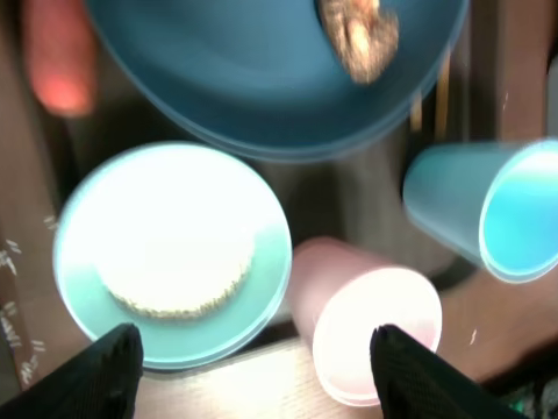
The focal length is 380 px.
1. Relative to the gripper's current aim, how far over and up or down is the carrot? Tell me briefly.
You'd go 91 millimeters left and 68 millimeters up.
